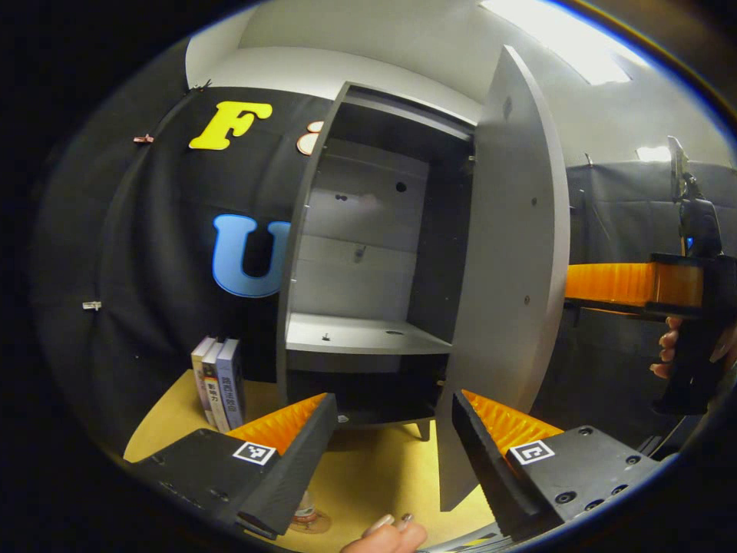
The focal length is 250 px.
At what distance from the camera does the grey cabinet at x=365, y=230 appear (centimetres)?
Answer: roughly 74 cm
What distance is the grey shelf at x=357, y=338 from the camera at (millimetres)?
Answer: roughly 514 mm
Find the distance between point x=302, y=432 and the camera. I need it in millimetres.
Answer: roughly 92 mm
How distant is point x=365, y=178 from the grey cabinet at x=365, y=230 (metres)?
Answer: roughly 0.20 m
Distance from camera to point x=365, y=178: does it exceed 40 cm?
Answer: yes
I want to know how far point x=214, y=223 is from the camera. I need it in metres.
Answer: roughly 0.73 m
